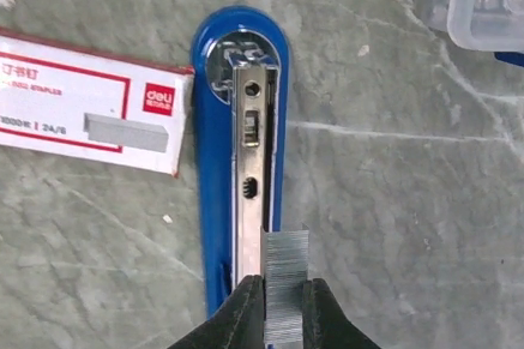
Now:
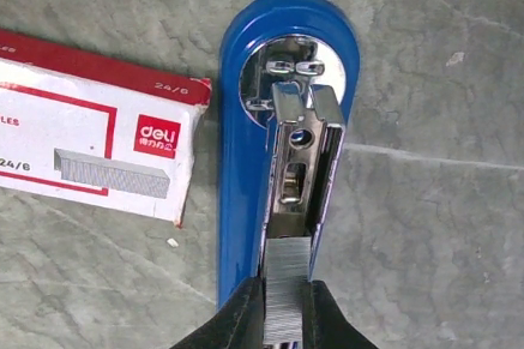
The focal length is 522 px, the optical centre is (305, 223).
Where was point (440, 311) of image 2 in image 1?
[396, 281]
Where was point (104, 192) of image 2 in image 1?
[119, 149]
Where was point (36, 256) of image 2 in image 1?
[56, 237]
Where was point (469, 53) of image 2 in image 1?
[372, 46]
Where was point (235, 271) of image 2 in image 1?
[217, 240]
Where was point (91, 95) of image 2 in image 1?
[113, 70]
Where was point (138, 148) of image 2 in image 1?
[145, 108]
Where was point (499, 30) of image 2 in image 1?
[389, 28]
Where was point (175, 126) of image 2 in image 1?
[171, 90]
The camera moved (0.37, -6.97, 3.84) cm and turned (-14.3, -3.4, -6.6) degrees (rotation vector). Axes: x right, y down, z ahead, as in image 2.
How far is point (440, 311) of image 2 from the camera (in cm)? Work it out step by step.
In image 1: (396, 281)
Lens distortion: small
With the camera's turn undone = (396, 281) rotated by (14.3, 3.4, 6.6) degrees = (429, 162)
Parallax in y = 162 − 311 = -149 px
Pixels from centre = 162 − 223 = -61 px
Depth = (focal length × move down − pixels from centre × move ahead) / parallax = (522 × (-6.97) − (-61) × 3.84) / (-149) = (-3638.34 − (-234.24)) / (-149) = -3404.1 / (-149) = 22.8 cm
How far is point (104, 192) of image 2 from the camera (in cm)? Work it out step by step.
In image 1: (119, 149)
Lens distortion: small
With the camera's turn undone = (119, 149) rotated by (14.3, 3.4, 6.6) degrees = (159, -10)
Parallax in y = -10 − 192 = -202 px
Pixels from centre = -10 − 223 = -233 px
Depth = (focal length × move down − pixels from centre × move ahead) / parallax = (522 × (-6.97) − (-233) × 3.84) / (-202) = (-3638.34 − (-894.72)) / (-202) = -2743.62 / (-202) = 13.6 cm
